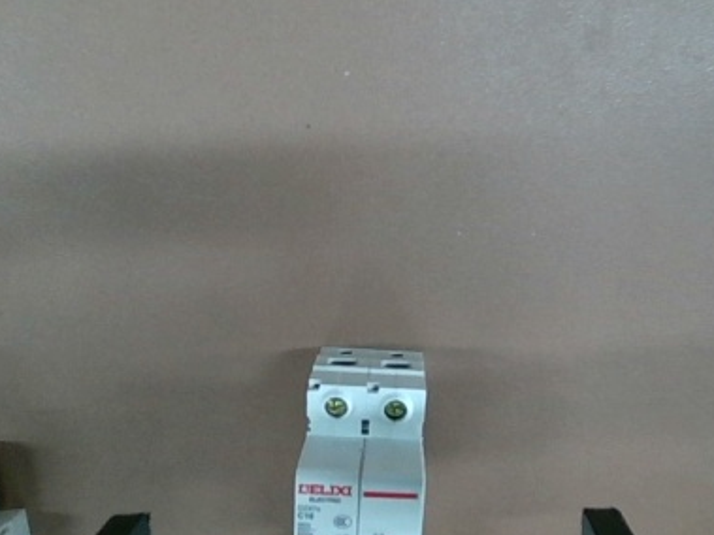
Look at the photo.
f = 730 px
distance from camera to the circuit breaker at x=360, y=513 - 8.0 inches
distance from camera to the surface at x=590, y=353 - 10.0 inches
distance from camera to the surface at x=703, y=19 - 9.0 inches
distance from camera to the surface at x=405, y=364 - 9.4 inches
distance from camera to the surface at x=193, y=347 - 10.4 inches
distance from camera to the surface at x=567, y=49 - 9.2 inches
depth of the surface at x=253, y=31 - 9.4 inches
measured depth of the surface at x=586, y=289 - 9.8 inches
